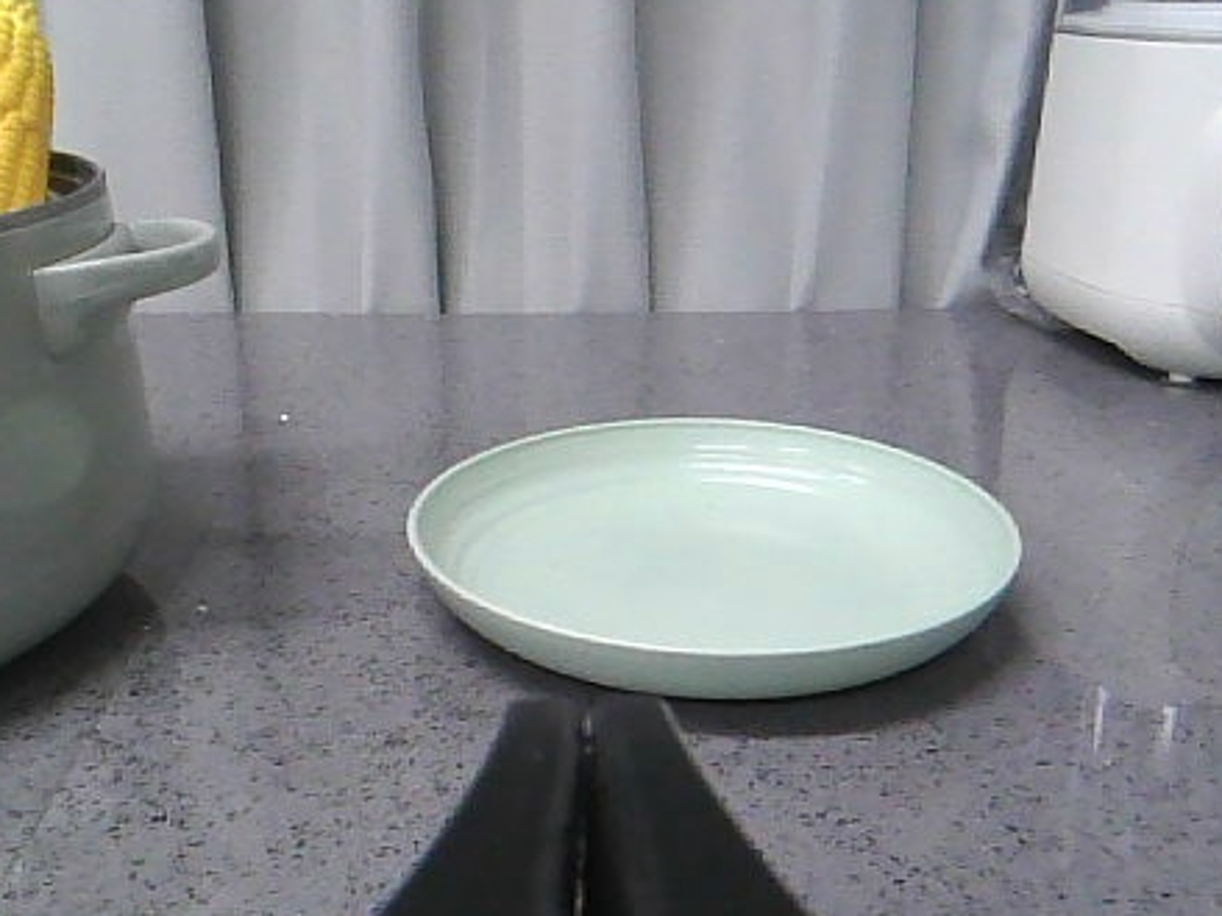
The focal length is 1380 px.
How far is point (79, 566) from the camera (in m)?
0.40
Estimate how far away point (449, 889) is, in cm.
8.5
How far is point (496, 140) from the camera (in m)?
0.83
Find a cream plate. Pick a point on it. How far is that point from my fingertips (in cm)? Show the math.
Where the fingertips would meet: at (590, 805), depth ≈ 12.0 cm
Cream plate: at (655, 555), depth ≈ 48.2 cm
Ahead = object depth − fingertip depth = 48.2 − 12.0 = 36.2 cm
Right of the fingertips ≈ 2.3 cm
Down from the fingertips ≈ 0.3 cm
Total distance = √(ahead² + right² + down²) = √(36.2² + 2.3² + 0.3²) = 36.3 cm
